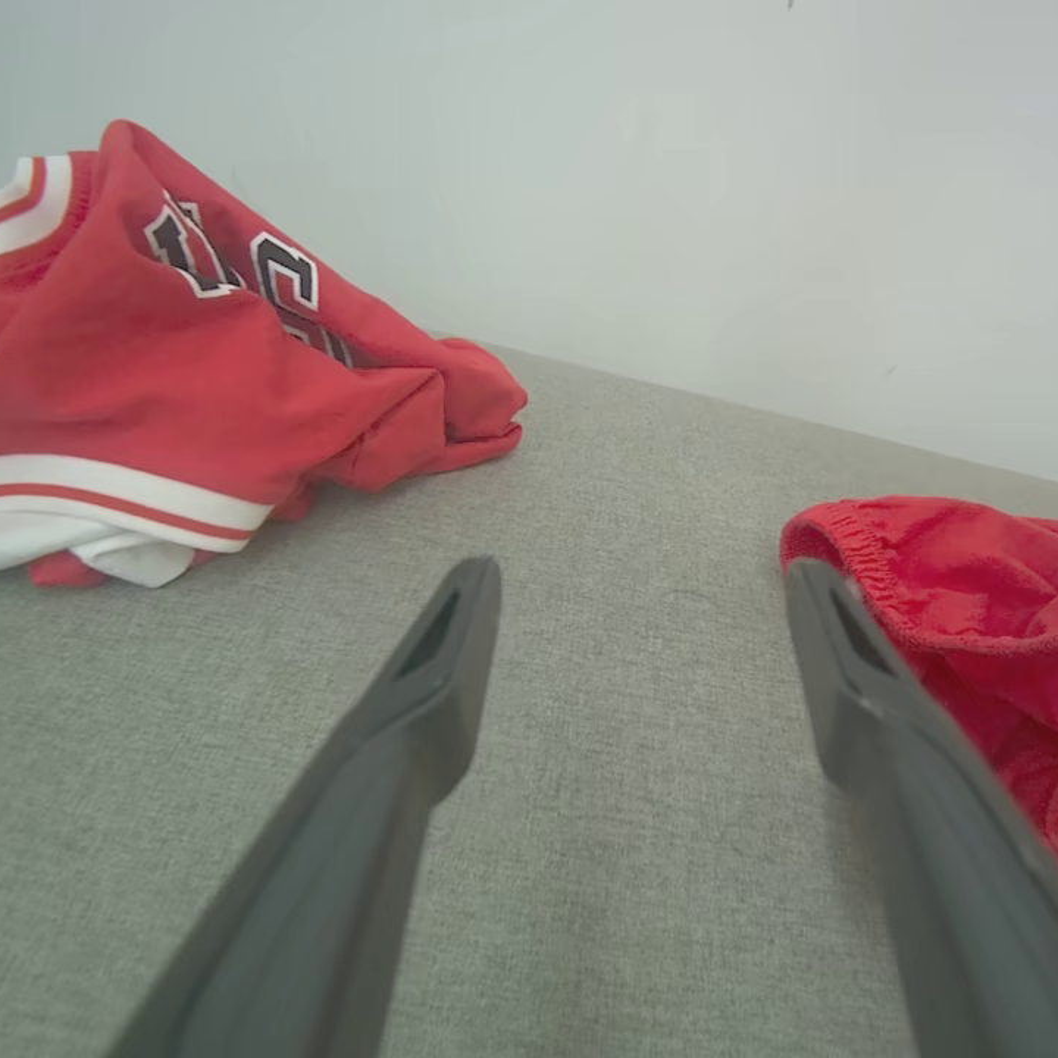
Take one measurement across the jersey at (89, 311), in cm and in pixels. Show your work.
Actual size ≈ 13.8 cm
Opposite edges: (31, 158), (188, 568)
Apparent size = sqrt((188 - 31)^2 + (568 - 158)^2) = 439 px
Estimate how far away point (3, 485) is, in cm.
21.3
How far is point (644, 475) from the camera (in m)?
0.349
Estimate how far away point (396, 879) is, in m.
0.072
